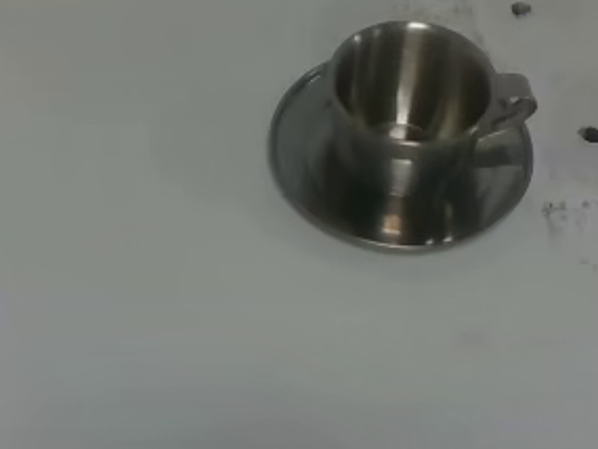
What's the z-distance of the surface at x=66, y=345 from the camera? Answer: 0.399 meters
What's the z-distance of the surface at x=496, y=303 from the camera? Answer: 0.419 meters
What's the z-distance of the surface at x=15, y=28 from the camera? Answer: 0.483 meters
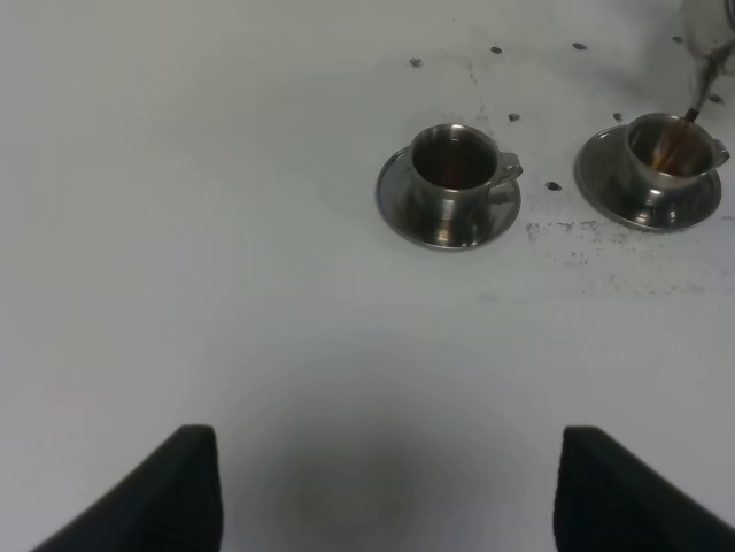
What's the z-distance of the surface at x=304, y=59 from the camera? Answer: 0.523 meters
What's the z-distance of the surface at x=503, y=230 from the camera? Answer: 0.431 meters
What's the z-distance of the surface at x=167, y=198 from the camera? Answer: 0.443 meters
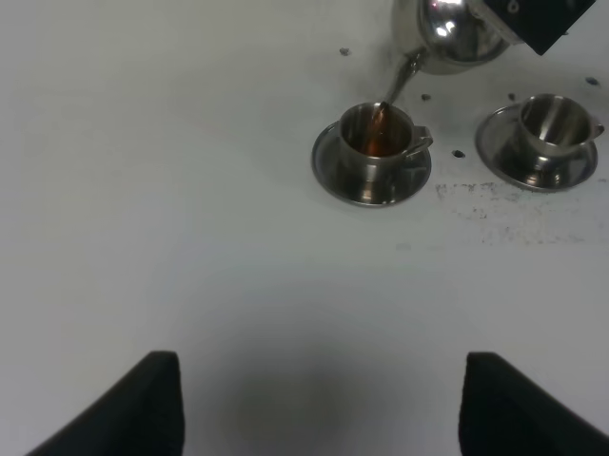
What's the z-distance of the surface at x=520, y=241 from the camera? Answer: 0.414 meters
What's the z-distance of the surface at x=519, y=122 from the camera? Answer: 0.433 meters
What's the z-distance of the surface at x=443, y=78 from the camera? Answer: 0.509 meters
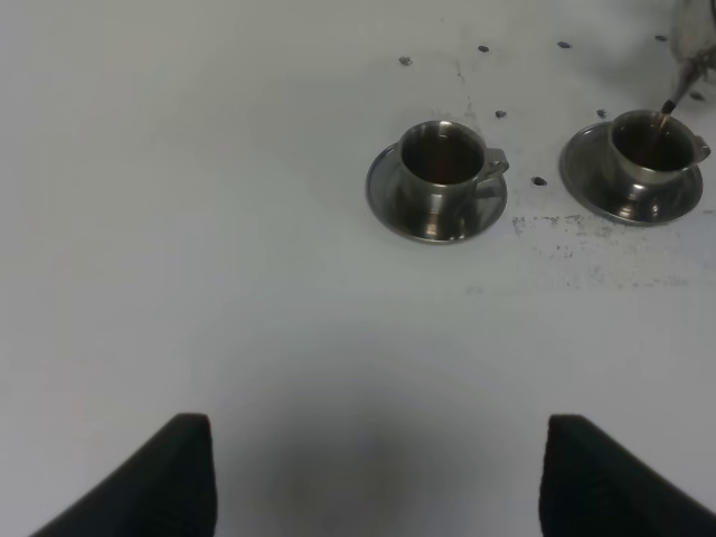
What's the z-distance of the surface at x=667, y=308 from the camera? Answer: 0.406 meters
What's the z-distance of the surface at x=185, y=483 from the camera? Answer: 0.098 meters
What's the z-distance of the surface at x=36, y=159 from the camera? Answer: 0.456 meters
